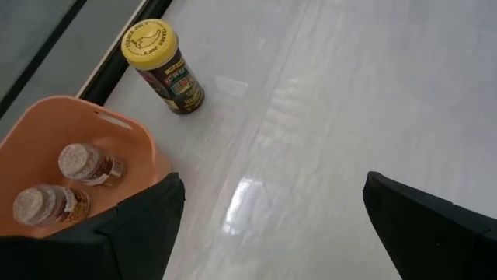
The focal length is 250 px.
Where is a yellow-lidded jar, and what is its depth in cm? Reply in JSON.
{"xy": [161, 66], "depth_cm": 23.0}
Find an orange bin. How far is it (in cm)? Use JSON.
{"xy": [46, 148], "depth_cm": 26.5}
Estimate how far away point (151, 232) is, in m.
0.076
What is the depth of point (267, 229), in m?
0.265
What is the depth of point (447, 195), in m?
0.260
